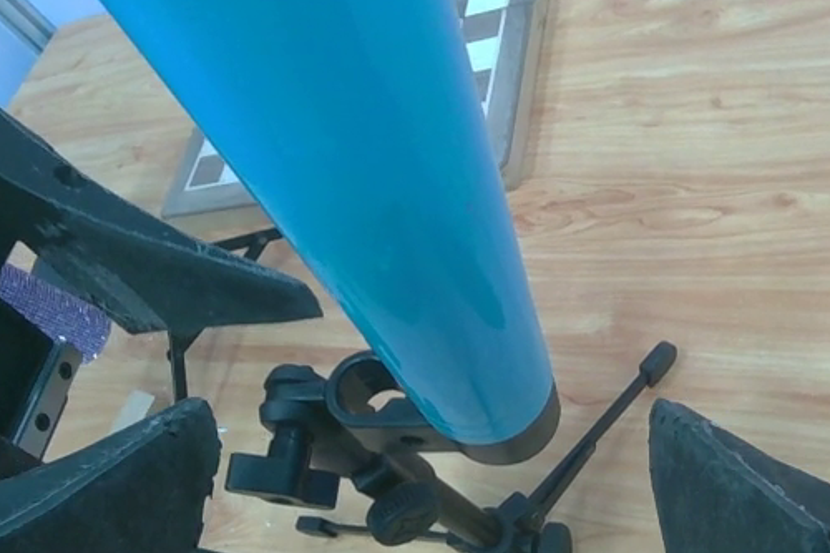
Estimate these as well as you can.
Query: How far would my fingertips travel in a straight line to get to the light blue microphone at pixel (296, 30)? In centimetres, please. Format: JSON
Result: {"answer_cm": 9.3}
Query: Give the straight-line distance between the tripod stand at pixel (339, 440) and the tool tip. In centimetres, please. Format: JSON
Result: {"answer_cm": 4.5}
